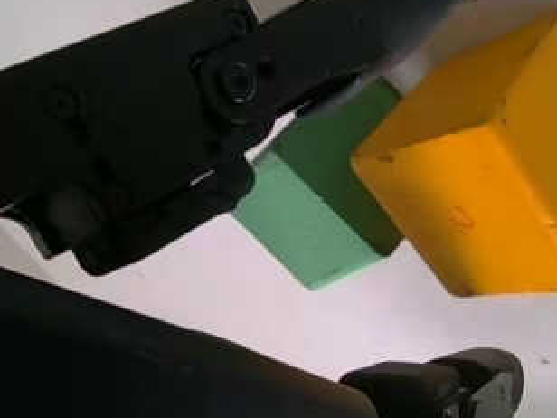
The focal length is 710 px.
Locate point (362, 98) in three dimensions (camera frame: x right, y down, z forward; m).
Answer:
(0.026, -0.033, 0.215)

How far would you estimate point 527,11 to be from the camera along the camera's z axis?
0.567ft

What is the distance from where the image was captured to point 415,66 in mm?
209

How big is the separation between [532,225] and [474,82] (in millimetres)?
38

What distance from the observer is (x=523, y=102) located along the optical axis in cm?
14.9

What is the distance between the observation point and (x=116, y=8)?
11.36 inches

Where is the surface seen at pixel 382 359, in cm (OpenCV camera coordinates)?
(5.3, 7.7, 36.0)

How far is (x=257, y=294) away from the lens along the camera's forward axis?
40.3 cm

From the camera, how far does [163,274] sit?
479mm

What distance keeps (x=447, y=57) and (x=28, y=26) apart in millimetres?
230

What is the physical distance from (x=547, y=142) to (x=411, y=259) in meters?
0.136

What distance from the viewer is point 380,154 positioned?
0.171 m

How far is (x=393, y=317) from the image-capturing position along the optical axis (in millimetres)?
323

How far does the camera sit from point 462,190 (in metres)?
0.160

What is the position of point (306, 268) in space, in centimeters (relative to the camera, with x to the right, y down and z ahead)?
(0.9, 2.0, 23.3)
